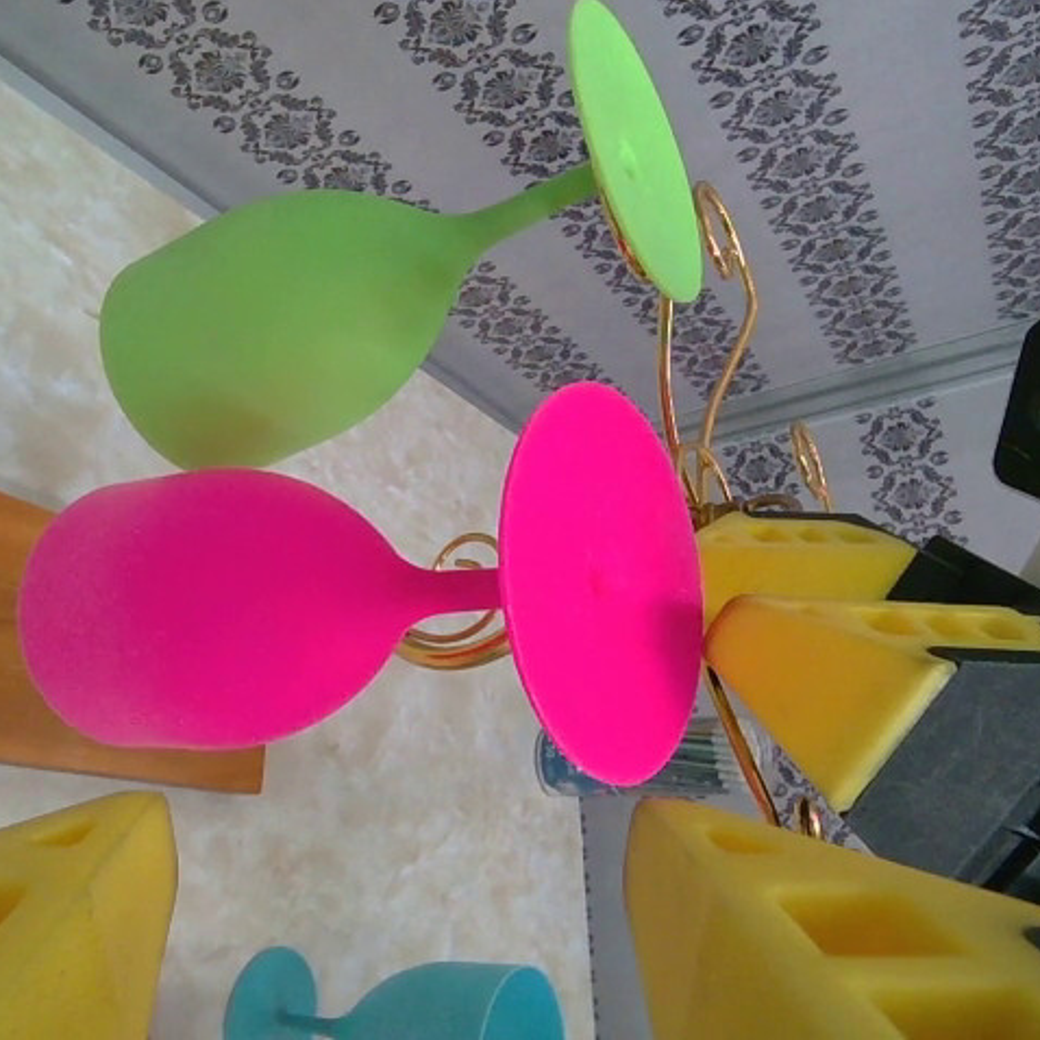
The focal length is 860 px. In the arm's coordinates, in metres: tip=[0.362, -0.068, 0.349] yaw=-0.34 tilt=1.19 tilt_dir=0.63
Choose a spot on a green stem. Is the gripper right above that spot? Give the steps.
Green stem: pixel (527, 207)
Spot straight below the gripper: left of the picture
Error right in the picture ~ 0.074 m
Error up in the picture ~ 0.159 m
Picture right, in the arm's axes = (cos(yaw), sin(yaw)) = (cos(-0.34), sin(-0.34)) = (0.943, -0.333)
Picture up, in the arm's axes = (-sin(yaw), cos(yaw)) = (0.333, 0.943)
Move = error right * picture right + error up * picture up = 0.074 * (0.943, -0.333) + 0.159 * (0.333, 0.943) = (0.123, 0.125) m
Goal = tip + move = (0.362, -0.068) + (0.123, 0.125) = (0.485, 0.057) m
Length of the move = sqrt(0.123**2 + 0.125**2) = 0.175 m
Lined up (within 0.02 m)? 0.175 >= 0.02, so no
